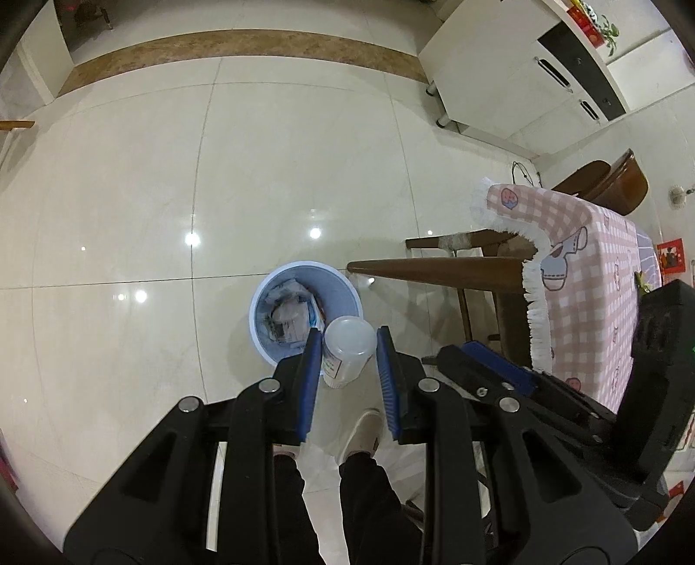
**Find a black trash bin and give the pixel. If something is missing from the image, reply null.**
null

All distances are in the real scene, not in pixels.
**Calculate the distance from the spot at pixel (273,314) to the spot at pixel (191,65).**
43.3 inches

**What distance separates the spot at pixel (123,255) from the camera?**
24.0 inches

**Give a pixel on a small translucent white plastic bottle, and its distance along the optical axis in inches. If something is missing from the image, reply null.**
(349,353), 4.5 inches

**The glossy cream tile floor at (217,174): more than 20 inches from the lens or not? Yes or no? If something is missing from the image, reply null.**
Yes

**What's the depth to the round pale-blue plastic bin? If something is missing from the image, reply null.**
28.1 inches

